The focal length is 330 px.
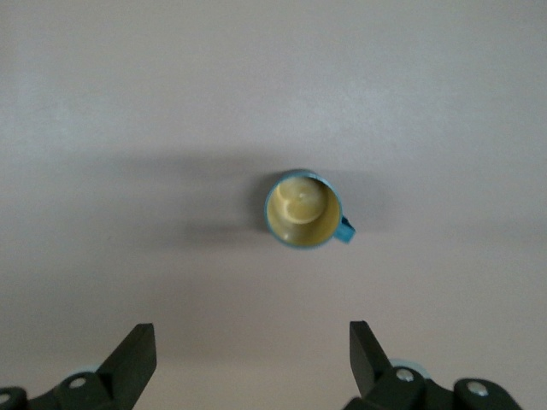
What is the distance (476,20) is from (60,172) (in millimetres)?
573

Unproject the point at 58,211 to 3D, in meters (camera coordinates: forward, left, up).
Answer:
(0.465, 0.308, -0.007)

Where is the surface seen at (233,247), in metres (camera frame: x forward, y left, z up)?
(0.466, 0.059, -0.057)

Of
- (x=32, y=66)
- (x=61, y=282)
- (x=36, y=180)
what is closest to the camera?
(x=32, y=66)

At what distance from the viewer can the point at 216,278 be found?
0.47m

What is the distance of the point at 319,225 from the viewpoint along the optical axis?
433 mm

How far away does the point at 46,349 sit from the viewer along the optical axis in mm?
510

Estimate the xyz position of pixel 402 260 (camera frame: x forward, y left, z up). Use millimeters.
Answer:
(460, -178, -75)

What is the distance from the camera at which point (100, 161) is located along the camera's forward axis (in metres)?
0.45

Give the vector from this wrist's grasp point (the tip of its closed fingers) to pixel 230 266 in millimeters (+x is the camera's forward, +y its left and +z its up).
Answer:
(308, 54, -26)

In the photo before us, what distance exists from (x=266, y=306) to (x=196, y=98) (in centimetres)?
30.4

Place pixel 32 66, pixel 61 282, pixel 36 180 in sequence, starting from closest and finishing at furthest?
pixel 32 66 → pixel 36 180 → pixel 61 282

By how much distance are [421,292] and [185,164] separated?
14.81 inches

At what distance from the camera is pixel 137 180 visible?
452mm

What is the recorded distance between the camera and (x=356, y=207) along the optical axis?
1.471ft

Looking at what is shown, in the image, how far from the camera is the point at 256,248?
0.47 metres

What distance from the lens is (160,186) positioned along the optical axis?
1.486 feet

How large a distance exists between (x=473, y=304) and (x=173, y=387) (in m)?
0.47

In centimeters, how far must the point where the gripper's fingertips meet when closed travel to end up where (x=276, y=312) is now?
33.2

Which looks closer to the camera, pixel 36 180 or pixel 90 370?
pixel 36 180

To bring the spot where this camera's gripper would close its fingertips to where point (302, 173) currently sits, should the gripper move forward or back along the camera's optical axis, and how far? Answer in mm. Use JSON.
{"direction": "forward", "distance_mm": 248}

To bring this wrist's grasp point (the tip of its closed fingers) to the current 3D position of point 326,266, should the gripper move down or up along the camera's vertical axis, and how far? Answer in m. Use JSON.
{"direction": "down", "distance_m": 0.026}

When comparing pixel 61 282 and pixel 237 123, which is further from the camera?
pixel 61 282

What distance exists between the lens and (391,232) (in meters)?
0.45

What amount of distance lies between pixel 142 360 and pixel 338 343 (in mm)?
408

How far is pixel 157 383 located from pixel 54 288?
0.705ft
